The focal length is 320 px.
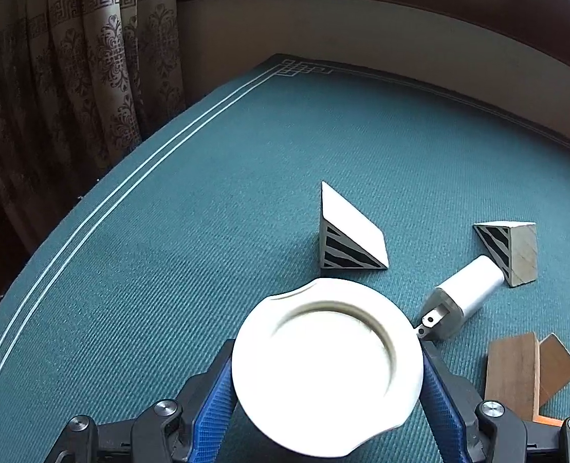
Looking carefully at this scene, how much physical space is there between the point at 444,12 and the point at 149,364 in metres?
0.508

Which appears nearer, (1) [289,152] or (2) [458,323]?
(2) [458,323]

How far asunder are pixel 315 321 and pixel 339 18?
465 millimetres

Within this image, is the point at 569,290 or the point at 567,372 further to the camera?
the point at 569,290

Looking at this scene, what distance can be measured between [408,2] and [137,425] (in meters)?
0.510

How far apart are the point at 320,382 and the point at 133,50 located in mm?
609

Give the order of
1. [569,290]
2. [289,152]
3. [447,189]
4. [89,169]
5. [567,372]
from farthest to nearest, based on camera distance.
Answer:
[89,169] → [289,152] → [447,189] → [569,290] → [567,372]

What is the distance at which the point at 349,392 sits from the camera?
0.091 m

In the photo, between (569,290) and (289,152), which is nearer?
(569,290)

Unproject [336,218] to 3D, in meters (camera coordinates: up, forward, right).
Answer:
(0.007, 0.161, 0.026)

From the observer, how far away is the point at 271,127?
0.302m

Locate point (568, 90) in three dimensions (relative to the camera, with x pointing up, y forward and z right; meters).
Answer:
(0.233, 0.295, 0.410)

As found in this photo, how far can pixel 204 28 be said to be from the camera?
1.588 feet

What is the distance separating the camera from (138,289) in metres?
0.175

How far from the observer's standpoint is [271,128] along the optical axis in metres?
0.300

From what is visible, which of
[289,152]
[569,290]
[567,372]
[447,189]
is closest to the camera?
[567,372]

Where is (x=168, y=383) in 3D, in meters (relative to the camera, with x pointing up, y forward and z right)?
(-0.073, 0.136, -0.060)

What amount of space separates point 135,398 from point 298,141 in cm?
23.9

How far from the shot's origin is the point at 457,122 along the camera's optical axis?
1.067ft

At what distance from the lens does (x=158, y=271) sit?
18.5 cm

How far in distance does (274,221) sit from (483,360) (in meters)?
0.155

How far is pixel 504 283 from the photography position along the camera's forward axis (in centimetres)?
17.0

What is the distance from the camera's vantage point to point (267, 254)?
192 millimetres
